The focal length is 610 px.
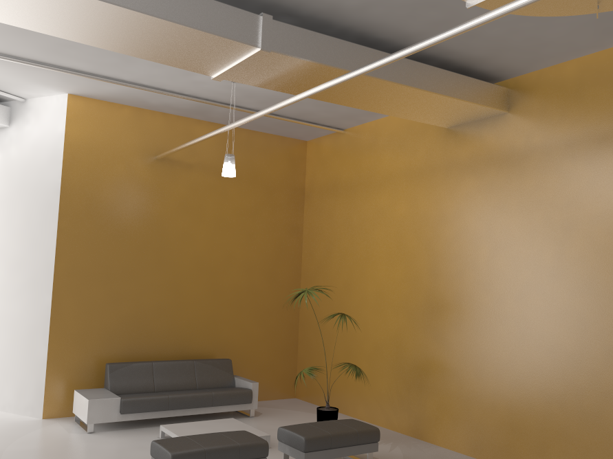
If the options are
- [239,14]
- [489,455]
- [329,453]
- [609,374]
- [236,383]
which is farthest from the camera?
[236,383]

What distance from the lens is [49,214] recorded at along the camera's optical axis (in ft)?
28.2

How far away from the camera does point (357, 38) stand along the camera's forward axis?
246 inches

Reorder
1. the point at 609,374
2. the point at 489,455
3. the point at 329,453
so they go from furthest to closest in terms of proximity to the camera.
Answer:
the point at 489,455
the point at 329,453
the point at 609,374

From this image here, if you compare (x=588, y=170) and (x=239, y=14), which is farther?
(x=588, y=170)

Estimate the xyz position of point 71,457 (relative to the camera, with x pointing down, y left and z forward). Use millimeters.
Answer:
(2460, 2529, 6623)

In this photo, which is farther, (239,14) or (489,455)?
(489,455)

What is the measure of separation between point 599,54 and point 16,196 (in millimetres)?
7829

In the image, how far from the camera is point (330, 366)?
9710 mm

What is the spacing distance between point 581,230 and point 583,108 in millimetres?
1294

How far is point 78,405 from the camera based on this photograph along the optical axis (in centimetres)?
802

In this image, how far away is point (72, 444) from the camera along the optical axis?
710 cm

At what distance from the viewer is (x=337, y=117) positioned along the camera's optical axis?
30.3 feet

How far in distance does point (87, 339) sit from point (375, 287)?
13.7 ft

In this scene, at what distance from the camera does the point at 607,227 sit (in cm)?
602

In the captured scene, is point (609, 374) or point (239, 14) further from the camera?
point (609, 374)

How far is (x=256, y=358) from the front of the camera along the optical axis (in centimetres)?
1010

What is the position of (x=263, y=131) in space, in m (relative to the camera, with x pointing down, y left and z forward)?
(-1.66, 0.72, 10.33)

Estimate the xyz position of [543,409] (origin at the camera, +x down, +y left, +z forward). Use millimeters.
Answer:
(1926, -2531, 6446)

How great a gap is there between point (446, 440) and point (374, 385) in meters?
1.50

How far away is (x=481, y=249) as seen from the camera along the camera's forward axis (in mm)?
7340

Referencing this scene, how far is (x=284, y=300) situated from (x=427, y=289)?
10.3 feet

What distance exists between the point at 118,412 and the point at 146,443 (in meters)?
0.76
